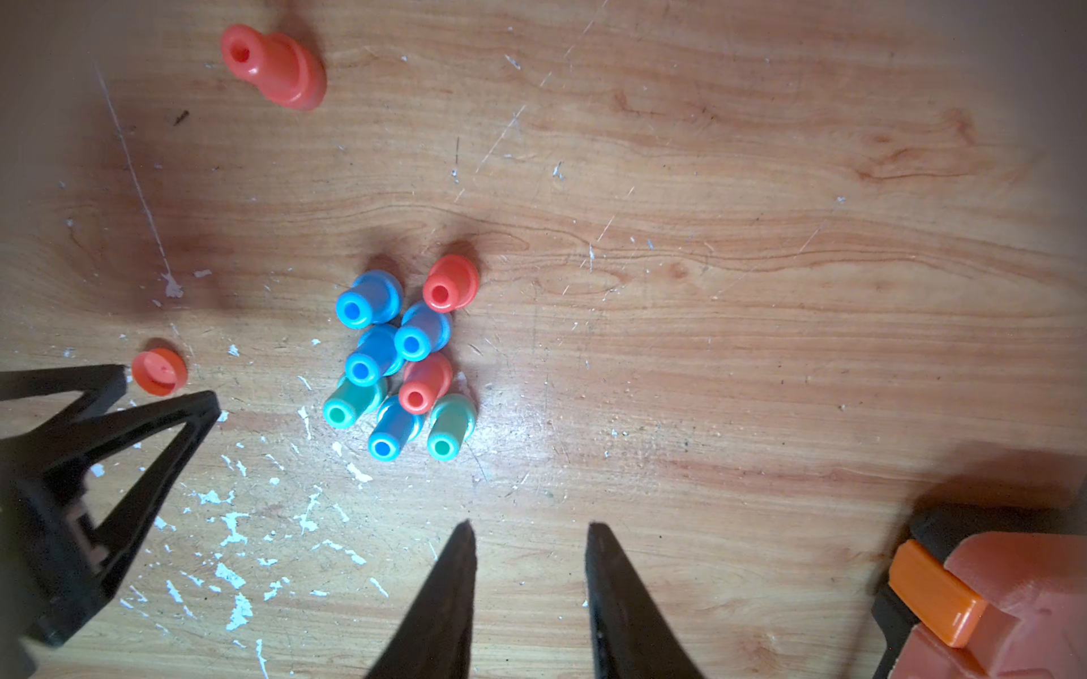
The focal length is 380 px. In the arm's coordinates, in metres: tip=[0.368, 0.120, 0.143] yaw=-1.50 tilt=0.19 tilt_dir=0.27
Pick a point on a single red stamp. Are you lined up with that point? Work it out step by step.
Single red stamp: at (270, 64)
Spot straight below the gripper: (543, 360)
Gap right in the image ≈ -0.111 m
Gap up in the image ≈ 0.128 m
Image right, in the arm's axes = (cos(yaw), sin(yaw)) = (cos(-1.50), sin(-1.50)) = (0.071, -0.997)
Image up, in the arm's axes = (-sin(yaw), cos(yaw)) = (0.997, 0.071)
Move = gap right × image right + gap up × image up = -0.111 × (0.071, -0.997) + 0.128 × (0.997, 0.071) = (0.120, 0.120) m
Goal = tip + move = (0.368, 0.120) + (0.120, 0.120) = (0.488, 0.240) m
Distance to move = √(0.120² + 0.120²) = 0.170 m
Lined up (within 0.02 m)? 0.170 ≥ 0.02, so no
